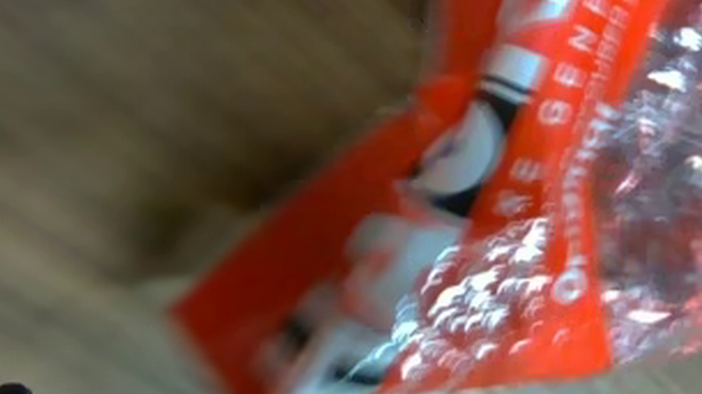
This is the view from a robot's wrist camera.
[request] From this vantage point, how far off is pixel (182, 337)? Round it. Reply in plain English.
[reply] From the lens, pixel (182, 337) is about 14 cm away.
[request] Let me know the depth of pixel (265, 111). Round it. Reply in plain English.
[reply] The camera sees pixel (265, 111) at a depth of 13 cm.
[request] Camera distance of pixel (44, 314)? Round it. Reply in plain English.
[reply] The estimated depth of pixel (44, 314) from the camera is 13 cm.
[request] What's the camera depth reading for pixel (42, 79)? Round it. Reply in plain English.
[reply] The camera is separated from pixel (42, 79) by 12 cm.
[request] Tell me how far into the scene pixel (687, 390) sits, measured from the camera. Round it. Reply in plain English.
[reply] Seen from the camera, pixel (687, 390) lies at a depth of 20 cm.
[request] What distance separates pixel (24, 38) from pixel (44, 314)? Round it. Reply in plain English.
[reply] As the crow flies, pixel (24, 38) to pixel (44, 314) is 4 cm.
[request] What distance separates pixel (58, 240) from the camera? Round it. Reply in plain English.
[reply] Relative to the camera, pixel (58, 240) sits at a depth of 13 cm.
